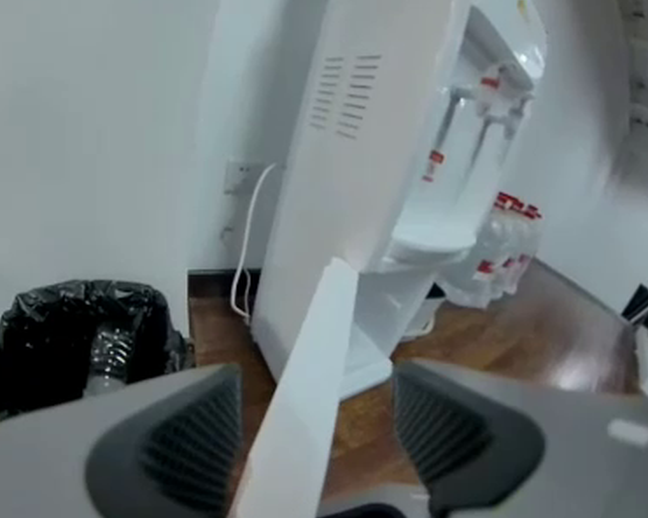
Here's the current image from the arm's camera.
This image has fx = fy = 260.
camera-to-surface at <503, 167> distance ... 15.6 inches
line length the surface at <429, 340> to the surface at <503, 167> ... 24.9 inches
the surface at <176, 188>–the surface at <100, 307> distance ... 7.8 inches
distance between the surface at <536, 312> and the surface at <328, 11> ... 65.8 inches
depth at the surface at <100, 307> ... 11.4 inches
closer to camera (the surface at <501, 174> vs the surface at <536, 312>) ... The surface at <501, 174>
the surface at <176, 188> depth from viewpoint ... 12.9 inches
